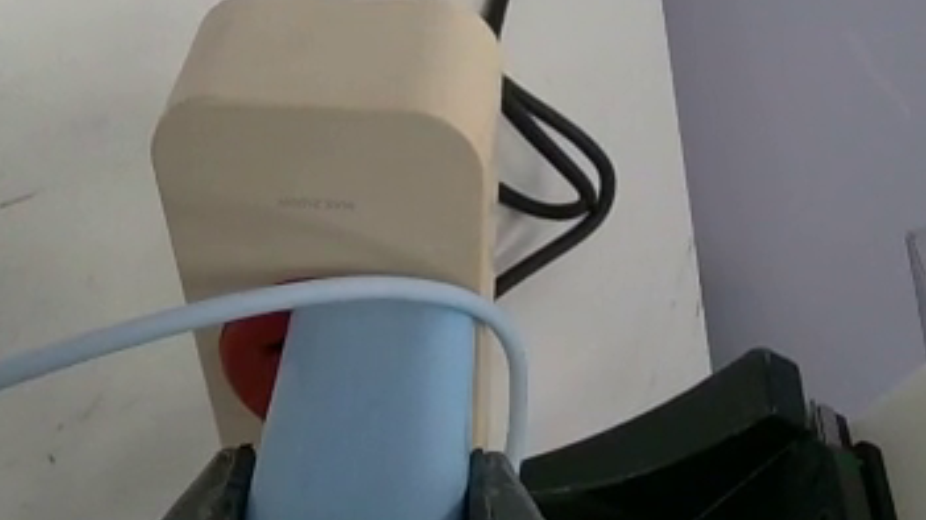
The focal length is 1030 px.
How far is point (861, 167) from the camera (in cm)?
57.8
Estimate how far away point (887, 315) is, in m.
0.60
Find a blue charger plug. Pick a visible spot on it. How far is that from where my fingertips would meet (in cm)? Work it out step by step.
Where the fingertips would meet: pixel (369, 464), depth ≈ 14.8 cm
Blue charger plug: pixel (360, 484), depth ≈ 12.1 cm
Forward = object depth - fingertip depth = 12.1 - 14.8 = -2.7 cm
Right of the fingertips ≈ 0.0 cm
Down from the fingertips ≈ -0.2 cm
Total distance = √(forward² + right² + down²) = √((-2.7)² + 0.0² + (-0.2)²) = 2.7 cm
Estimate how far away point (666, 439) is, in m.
0.22
